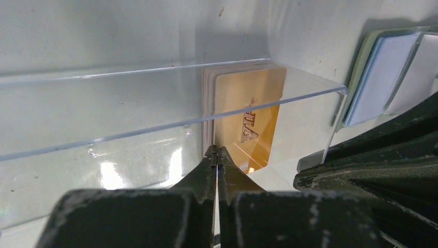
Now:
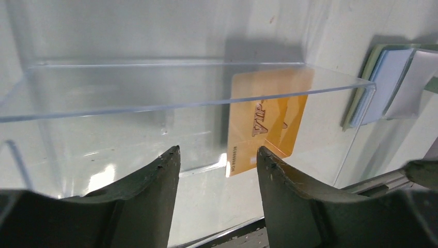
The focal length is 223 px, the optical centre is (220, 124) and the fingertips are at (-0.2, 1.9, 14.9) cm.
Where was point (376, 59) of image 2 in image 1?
[371, 49]
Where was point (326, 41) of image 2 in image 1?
[299, 31]
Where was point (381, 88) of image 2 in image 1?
[379, 81]
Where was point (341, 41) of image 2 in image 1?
[321, 30]
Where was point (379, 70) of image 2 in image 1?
[374, 61]
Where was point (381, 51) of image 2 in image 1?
[376, 39]
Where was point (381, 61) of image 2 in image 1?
[376, 51]
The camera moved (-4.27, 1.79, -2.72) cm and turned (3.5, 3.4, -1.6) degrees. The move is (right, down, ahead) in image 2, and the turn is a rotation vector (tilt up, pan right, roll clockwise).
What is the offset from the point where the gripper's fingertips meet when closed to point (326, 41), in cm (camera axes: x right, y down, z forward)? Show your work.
Match in image 1: (299, 31)
Lens distortion: small
Without the rotation = (299, 31) rotated by (-3.5, -3.4, 1.6) degrees = (285, 50)
Shift in x = 285 - 326 = -41 px
Pixels from centre = 285 - 220 = 65 px
Depth = (focal length · move right - pixels from centre · move ahead) / shift = (223 · (-4.27) - 65 · (-2.72)) / (-41) = (-952.21 - (-176.8)) / (-41) = -775.41 / (-41) = 18.9 cm
Right of the camera = (x - centre x) · depth / focal length = (326 - 220) · 18.9 / 223 = 9.0 cm
Down from the camera = (y - centre y) · depth / focal length = (41 - 124) · 18.9 / 223 = -7.0 cm
From the fingertips = (right, down, depth) - fingertips = (9.0, -7.0, 18.9) - (-0.2, 1.9, 14.9) = (9.2, -8.9, 4.0) cm
Would the fingertips close on that exact spot? no
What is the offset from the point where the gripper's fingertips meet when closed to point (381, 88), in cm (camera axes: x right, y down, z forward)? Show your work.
Match in image 1: (379, 81)
Lens distortion: small
Without the rotation = (379, 81) rotated by (-3.5, -3.4, 1.6) degrees = (359, 100)
Shift in x = 359 - 381 = -22 px
Pixels from centre = 359 - 220 = 139 px
Depth = (focal length · move right - pixels from centre · move ahead) / shift = (223 · (-4.27) - 139 · (-2.72)) / (-22) = (-952.21 - (-378.08)) / (-22) = -574.13 / (-22) = 26.1 cm
Right of the camera ≈ 19.1 cm
Down from the camera ≈ -4.3 cm
From the fingertips = (right, down, depth) - fingertips = (19.1, -4.3, 26.1) - (-0.2, 1.9, 14.9) = (19.3, -6.2, 11.2) cm
Would the fingertips close on that exact spot? no
